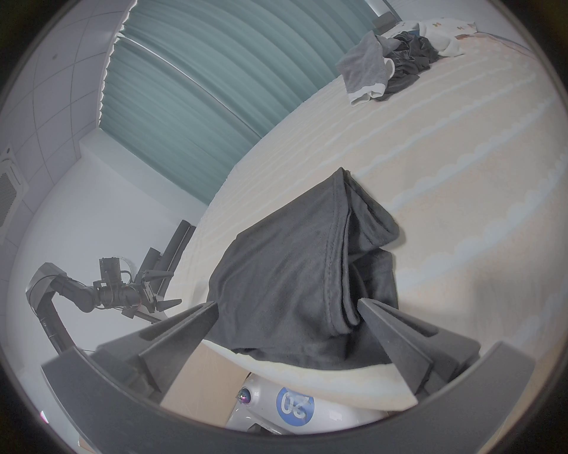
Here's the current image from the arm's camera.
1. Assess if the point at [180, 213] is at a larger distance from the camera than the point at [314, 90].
Yes.
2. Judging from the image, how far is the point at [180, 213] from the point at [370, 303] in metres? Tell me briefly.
Estimated: 2.71 metres.
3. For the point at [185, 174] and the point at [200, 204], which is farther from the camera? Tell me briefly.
The point at [200, 204].
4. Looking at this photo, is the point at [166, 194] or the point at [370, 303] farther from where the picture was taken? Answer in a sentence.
The more distant is the point at [166, 194].
